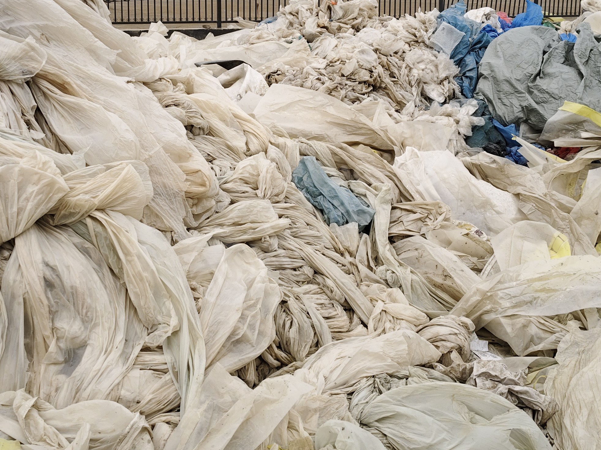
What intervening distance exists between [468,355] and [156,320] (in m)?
1.27

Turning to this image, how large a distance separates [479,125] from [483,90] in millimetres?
299

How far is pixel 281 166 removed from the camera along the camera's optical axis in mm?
4037

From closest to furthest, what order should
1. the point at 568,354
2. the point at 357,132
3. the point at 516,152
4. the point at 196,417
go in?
the point at 196,417, the point at 568,354, the point at 357,132, the point at 516,152

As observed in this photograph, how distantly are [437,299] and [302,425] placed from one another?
52.4 inches

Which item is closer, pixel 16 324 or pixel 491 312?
pixel 16 324

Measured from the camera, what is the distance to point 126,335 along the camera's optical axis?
2702 mm

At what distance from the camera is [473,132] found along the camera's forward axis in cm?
611

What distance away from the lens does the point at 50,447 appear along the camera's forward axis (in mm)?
2260

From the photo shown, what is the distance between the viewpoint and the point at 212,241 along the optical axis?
328cm

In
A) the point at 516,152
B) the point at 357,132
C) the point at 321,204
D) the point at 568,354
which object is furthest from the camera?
the point at 516,152

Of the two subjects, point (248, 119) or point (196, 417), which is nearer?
point (196, 417)

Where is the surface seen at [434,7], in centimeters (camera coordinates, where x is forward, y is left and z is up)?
(1688, -261, 425)

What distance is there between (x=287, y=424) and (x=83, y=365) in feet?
2.07

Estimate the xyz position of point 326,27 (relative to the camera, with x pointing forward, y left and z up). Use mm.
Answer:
(7618, -228, 1746)

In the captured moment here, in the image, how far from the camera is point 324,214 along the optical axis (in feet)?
13.4

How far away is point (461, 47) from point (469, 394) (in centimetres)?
433

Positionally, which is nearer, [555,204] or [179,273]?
[179,273]

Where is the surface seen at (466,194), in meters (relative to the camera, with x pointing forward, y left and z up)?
(4.57, -0.86, 0.16)

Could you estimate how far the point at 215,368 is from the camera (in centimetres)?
268

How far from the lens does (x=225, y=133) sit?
398cm

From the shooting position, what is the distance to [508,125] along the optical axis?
6024 millimetres

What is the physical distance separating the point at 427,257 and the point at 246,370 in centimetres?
133
